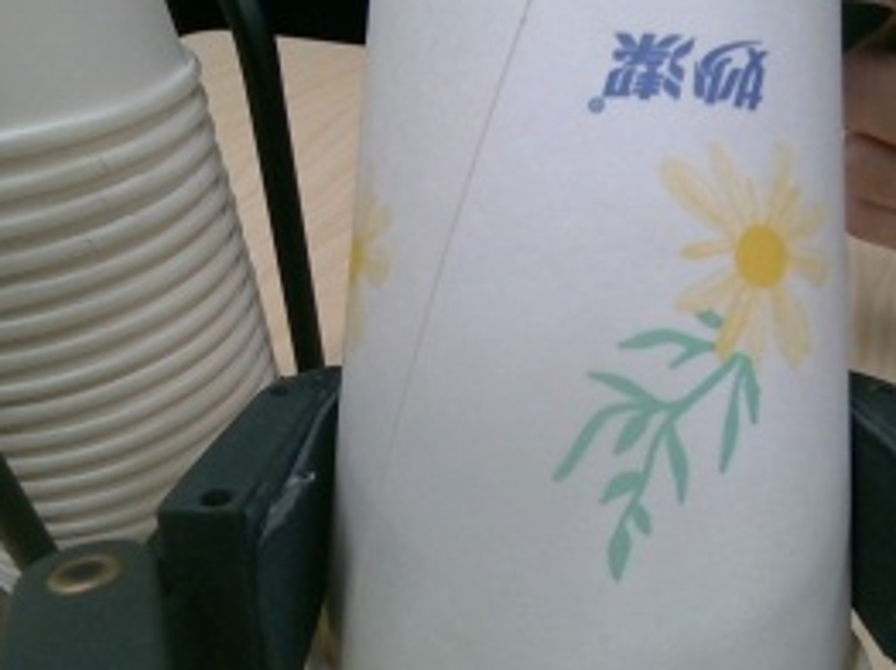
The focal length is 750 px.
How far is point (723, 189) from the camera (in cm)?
5.8
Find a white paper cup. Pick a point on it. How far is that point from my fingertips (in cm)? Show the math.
Where the fingertips would meet: at (566, 419), depth ≈ 11.4 cm
White paper cup: at (589, 599), depth ≈ 5.7 cm
Ahead = object depth − fingertip depth = 5.7 − 11.4 = -5.7 cm
Right of the fingertips ≈ -0.3 cm
Down from the fingertips ≈ 1.0 cm
Distance = √(ahead² + right² + down²) = √((-5.7)² + (-0.3)² + 1.0²) = 5.8 cm
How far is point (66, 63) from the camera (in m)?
0.104
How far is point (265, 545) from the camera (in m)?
0.064
